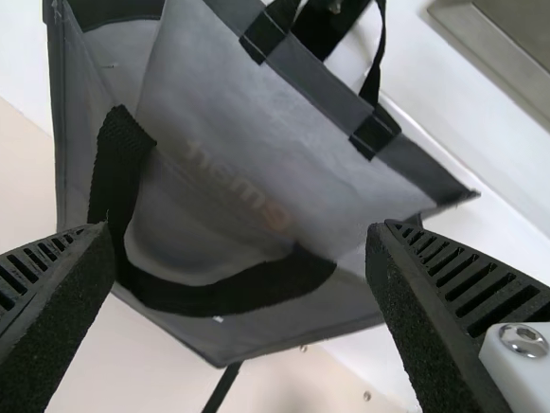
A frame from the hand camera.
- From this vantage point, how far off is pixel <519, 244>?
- About 34.1 cm.
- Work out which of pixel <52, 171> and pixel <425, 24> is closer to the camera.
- Pixel <425, 24>.
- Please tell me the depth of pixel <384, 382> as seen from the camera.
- About 60.9 cm.
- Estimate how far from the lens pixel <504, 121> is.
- About 44.6 cm.
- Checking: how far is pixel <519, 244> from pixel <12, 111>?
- About 68.9 cm.
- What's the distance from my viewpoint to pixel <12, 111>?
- About 56.0 cm.
